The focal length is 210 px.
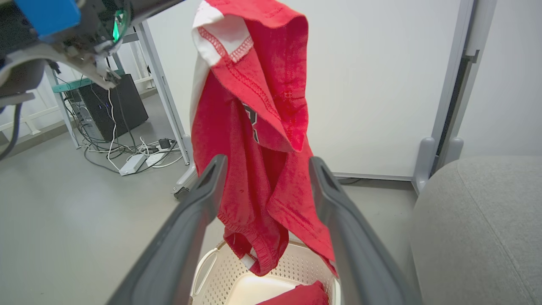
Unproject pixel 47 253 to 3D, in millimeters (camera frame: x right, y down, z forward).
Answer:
(-863, 398, 752)

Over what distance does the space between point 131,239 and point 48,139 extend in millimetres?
2094

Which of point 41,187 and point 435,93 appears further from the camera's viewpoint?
point 41,187

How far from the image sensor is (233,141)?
0.169 metres

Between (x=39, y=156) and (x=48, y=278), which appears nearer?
(x=48, y=278)

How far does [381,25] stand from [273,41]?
1.864 feet

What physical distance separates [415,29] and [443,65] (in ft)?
0.421

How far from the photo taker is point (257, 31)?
0.131 metres

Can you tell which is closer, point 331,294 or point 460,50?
point 331,294

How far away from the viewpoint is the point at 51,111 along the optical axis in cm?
202.0

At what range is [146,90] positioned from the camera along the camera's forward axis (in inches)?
109.95

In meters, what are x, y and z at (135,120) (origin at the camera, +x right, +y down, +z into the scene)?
(-1.239, -0.281, 1.898)

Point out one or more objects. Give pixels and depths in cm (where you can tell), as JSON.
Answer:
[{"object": "hanging garment", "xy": [254, 126]}, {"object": "basket", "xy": [292, 263], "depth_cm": 52.3}, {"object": "dark computer tower", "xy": [117, 106], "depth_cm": 166.6}]

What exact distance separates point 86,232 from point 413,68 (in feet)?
4.336

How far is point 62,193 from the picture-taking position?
1093 mm

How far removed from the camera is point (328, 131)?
745 mm

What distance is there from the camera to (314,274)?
501 millimetres

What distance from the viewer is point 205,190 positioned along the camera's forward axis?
0.083 m
